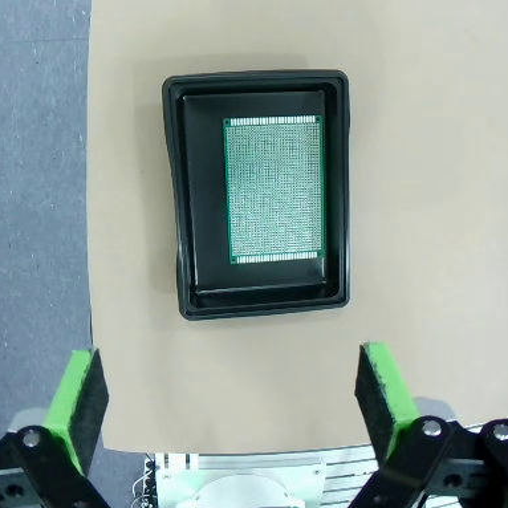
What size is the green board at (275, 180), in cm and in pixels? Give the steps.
Real size ≈ 12.0 cm
Opposite edges: (273, 116), (278, 261)
Size in the image = √((278 − 273)² + (261 − 116)²) = 145 px
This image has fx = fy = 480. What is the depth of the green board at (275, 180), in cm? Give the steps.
Distance from the camera = focal length × real size / size in the image = 480 × 12.0 / 145 = 39.7 cm
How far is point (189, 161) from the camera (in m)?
0.38
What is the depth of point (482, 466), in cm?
8.4
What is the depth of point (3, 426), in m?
1.38
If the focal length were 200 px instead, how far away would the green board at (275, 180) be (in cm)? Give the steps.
Distance from the camera = focal length × real size / size in the image = 200 × 12.0 / 145 = 16.6 cm
